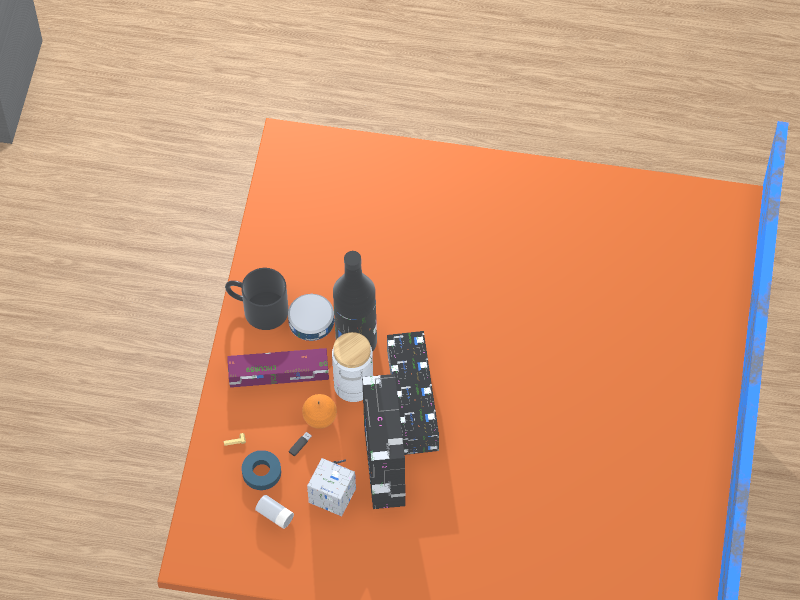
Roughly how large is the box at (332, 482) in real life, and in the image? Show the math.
Actual size ≈ 8.2 cm
Endpoints: (322, 507), (340, 466)
Size in the image = sqrt((340 - 322)^2 + (507 - 466)^2) = 45 px
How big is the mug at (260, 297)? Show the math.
Actual size ≈ 11.3 cm
Endpoints: (250, 272), (274, 328)
Size in the image = sqrt((274 - 250)^2 + (328 - 272)^2) = 61 px
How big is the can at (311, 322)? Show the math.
Actual size ≈ 8.8 cm
Endpoints: (311, 294), (311, 340)
Size in the image = 340 - 294 = 46 px
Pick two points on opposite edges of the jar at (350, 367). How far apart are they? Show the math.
Actual size ≈ 7.0 cm
Endpoints: (333, 367), (372, 367)
Size in the image = 372 - 333 = 39 px
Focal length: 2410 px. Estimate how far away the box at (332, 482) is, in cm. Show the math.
Distance = focal length * actual size / size in the image = 2410 * 8.2 / 45 = 439.2 cm
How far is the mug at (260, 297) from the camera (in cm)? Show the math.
Distance = focal length * actual size / size in the image = 2410 * 11.3 / 61 = 446.4 cm
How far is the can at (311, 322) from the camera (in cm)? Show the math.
Distance = focal length * actual size / size in the image = 2410 * 8.8 / 46 = 461.0 cm
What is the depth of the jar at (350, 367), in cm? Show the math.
Distance = focal length * actual size / size in the image = 2410 * 7.0 / 39 = 432.6 cm
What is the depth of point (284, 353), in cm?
439.3
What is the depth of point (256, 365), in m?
4.382
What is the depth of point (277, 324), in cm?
445.8
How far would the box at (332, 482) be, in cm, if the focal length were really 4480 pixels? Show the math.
Distance = focal length * actual size / size in the image = 4480 * 8.2 / 45 = 816.4 cm
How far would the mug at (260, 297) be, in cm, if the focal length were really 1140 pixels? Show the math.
Distance = focal length * actual size / size in the image = 1140 * 11.3 / 61 = 211.2 cm
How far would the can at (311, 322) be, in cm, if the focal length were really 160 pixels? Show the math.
Distance = focal length * actual size / size in the image = 160 * 8.8 / 46 = 30.6 cm
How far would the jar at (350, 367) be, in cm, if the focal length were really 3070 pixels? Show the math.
Distance = focal length * actual size / size in the image = 3070 * 7.0 / 39 = 551.0 cm
